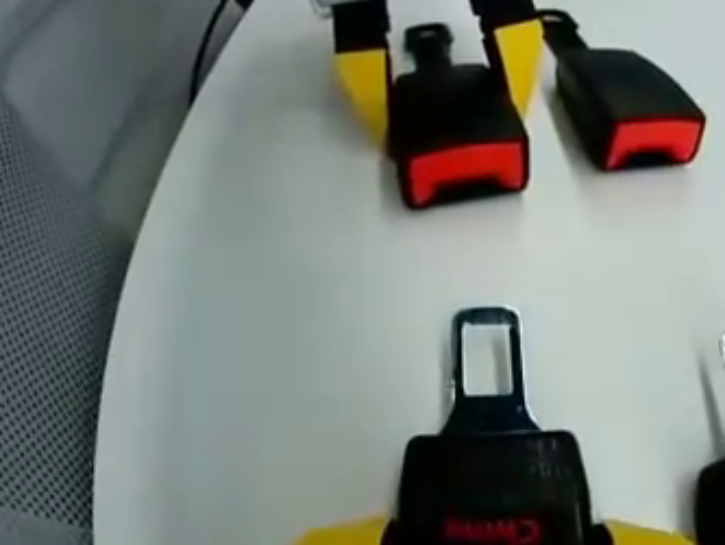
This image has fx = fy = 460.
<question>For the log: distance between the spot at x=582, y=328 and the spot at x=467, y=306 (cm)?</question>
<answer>They're about 4.2 cm apart.</answer>
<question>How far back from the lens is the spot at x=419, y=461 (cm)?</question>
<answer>Around 11.6 cm.</answer>
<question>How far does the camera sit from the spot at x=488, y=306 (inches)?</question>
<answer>6.3 in or so.</answer>
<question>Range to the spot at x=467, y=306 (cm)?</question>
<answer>16.1 cm.</answer>
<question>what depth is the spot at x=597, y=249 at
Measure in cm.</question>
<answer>16.1 cm, roughly.</answer>
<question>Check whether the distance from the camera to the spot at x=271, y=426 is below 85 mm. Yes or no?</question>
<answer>no</answer>
